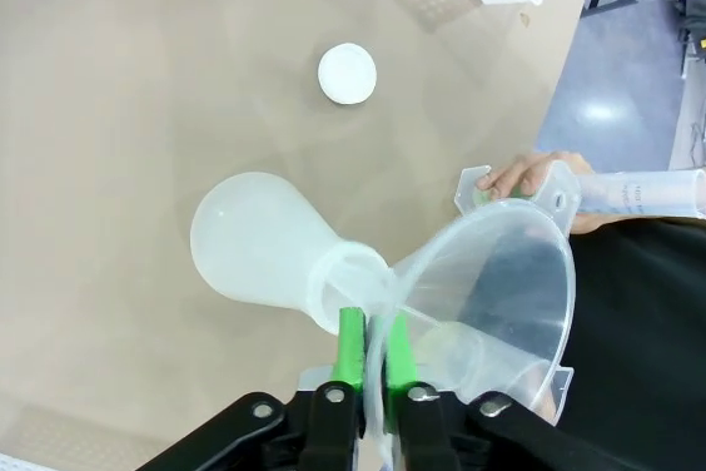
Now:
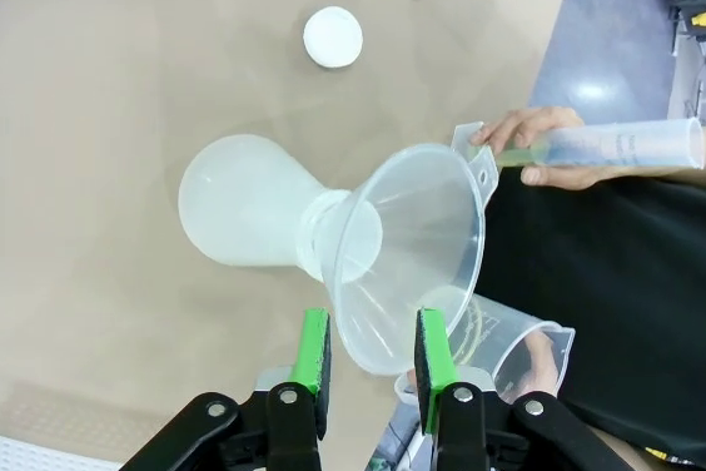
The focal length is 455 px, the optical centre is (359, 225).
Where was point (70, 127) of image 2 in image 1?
[83, 159]
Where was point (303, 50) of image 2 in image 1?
[317, 86]
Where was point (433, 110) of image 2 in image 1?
[444, 146]
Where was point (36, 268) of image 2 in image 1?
[47, 297]
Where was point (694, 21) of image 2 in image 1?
[703, 44]
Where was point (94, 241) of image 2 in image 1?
[105, 272]
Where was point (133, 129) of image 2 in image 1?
[146, 164]
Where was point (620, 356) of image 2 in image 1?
[619, 394]
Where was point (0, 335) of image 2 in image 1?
[10, 360]
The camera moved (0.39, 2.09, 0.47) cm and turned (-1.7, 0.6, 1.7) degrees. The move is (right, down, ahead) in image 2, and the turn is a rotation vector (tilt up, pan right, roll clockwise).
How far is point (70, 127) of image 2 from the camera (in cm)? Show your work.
Match in image 1: (83, 159)
Lens distortion: too large to triangulate
Depth by eye ≈ 27.8 cm
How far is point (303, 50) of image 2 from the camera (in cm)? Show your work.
Match in image 1: (317, 86)
Lens distortion: too large to triangulate
Depth by eye ≈ 37.0 cm
